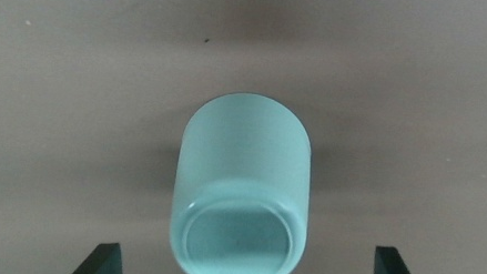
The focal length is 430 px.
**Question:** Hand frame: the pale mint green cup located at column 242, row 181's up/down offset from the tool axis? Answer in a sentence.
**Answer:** Seen from the wrist camera, the pale mint green cup located at column 242, row 181 sits off the gripper axis vertically, at 27 mm up.

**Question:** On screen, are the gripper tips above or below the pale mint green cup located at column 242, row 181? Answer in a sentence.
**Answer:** In the picture, the gripper tips are below the pale mint green cup located at column 242, row 181.

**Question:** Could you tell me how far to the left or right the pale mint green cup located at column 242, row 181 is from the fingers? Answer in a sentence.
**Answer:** Relative to the jaws, the side-to-side position of the pale mint green cup located at column 242, row 181 is 5 mm to the left.

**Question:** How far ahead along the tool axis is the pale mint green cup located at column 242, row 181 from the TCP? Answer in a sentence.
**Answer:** The axial distance from the jaws to the pale mint green cup located at column 242, row 181 is 10 mm.

